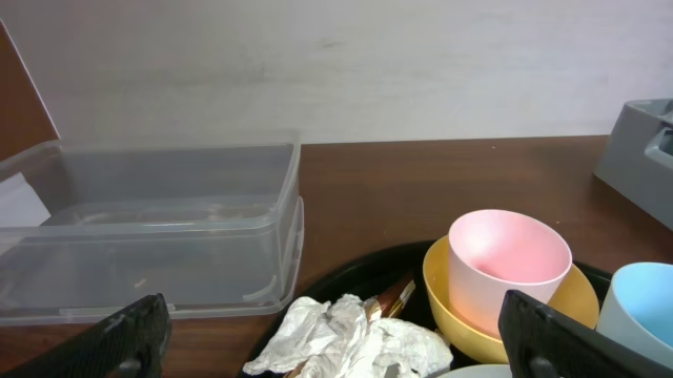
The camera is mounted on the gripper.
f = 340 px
- Along the direction of approach, how far does the gold-brown wrapper at (391, 299) lie ahead of the tips? (in centimeters) Just the number.
= 13.3
- Before grasping the gold-brown wrapper at (391, 299), does the gripper need to go left?
= Nope.
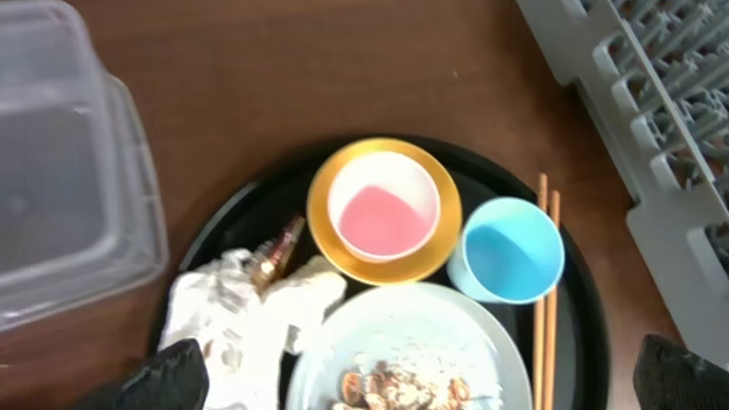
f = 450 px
- Along the direction of approach, how far does the napkin at (239, 319) lie ahead of the tips? (in centimeters) Just the number.
= 17.3
- Before grasping the napkin at (239, 319), does the gripper need to go left?
= Yep.
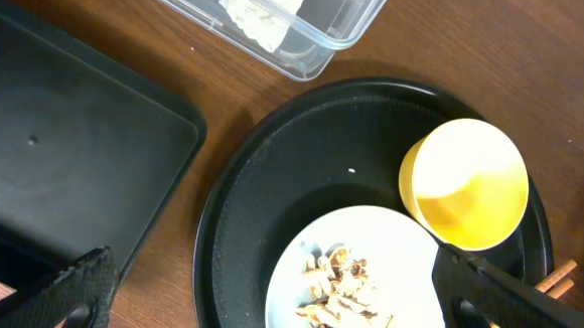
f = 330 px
- Along the direction of approach, how far does the flat black tray at (46, 168) lie ahead of the tips? (in centimeters) Just the number.
= 17.8
- Before grasping the flat black tray at (46, 168), does the gripper need to go left?
= Yep.
